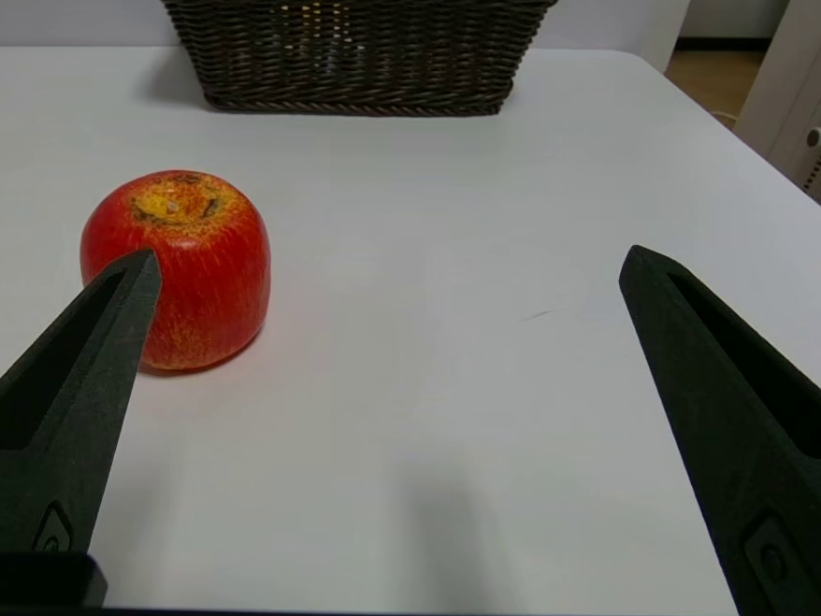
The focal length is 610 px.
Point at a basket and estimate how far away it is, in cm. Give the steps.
Pixel: (359, 36)
Edge pixels: (176, 34), (537, 34)
Span in the image = 537 - 176 = 361 px
Actual span ~ 26.4 cm
Distance = focal length * actual span / span in the image = 610 * 26.4 / 361 = 44.6 cm
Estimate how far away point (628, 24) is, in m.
0.622
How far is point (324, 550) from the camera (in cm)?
20.7
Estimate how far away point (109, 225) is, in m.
0.240
